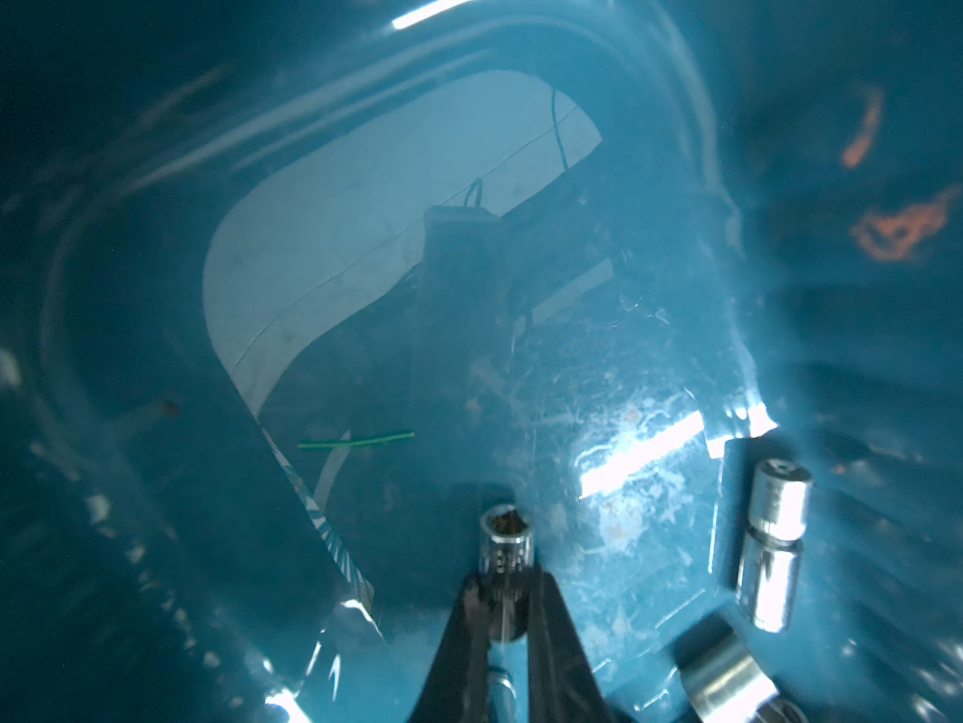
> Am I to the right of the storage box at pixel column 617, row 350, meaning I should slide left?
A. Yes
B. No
B.
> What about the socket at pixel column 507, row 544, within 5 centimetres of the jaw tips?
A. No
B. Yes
B.
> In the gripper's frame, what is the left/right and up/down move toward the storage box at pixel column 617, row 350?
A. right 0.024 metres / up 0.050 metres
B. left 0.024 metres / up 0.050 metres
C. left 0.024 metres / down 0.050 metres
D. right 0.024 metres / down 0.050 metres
A.
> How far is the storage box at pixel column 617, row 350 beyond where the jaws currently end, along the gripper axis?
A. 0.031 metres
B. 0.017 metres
B.
